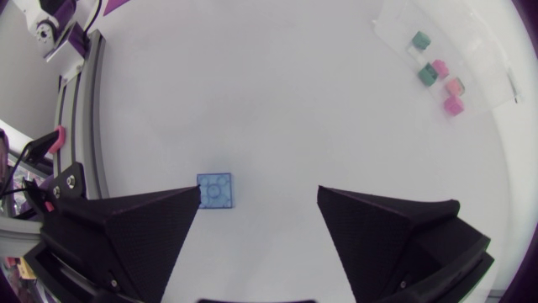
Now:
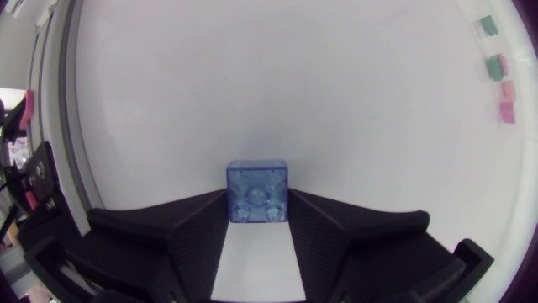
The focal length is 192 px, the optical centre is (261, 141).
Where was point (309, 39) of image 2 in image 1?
[249, 103]
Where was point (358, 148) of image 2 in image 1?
[287, 163]
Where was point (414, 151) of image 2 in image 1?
[337, 160]
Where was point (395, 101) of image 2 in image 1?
[312, 129]
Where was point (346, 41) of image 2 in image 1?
[273, 99]
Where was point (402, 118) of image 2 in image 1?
[320, 139]
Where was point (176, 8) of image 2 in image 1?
[172, 89]
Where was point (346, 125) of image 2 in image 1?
[276, 150]
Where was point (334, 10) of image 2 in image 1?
[266, 81]
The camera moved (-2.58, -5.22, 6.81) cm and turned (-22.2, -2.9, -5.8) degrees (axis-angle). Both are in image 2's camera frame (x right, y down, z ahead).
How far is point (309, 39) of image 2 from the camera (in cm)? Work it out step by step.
Same point in image 1: (249, 103)
Lens distortion: too large to triangulate
Depth by eye ≈ 10.7 cm
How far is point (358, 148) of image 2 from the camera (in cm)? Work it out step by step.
Same point in image 1: (287, 163)
Lens distortion: too large to triangulate
Depth by eye ≈ 11.2 cm
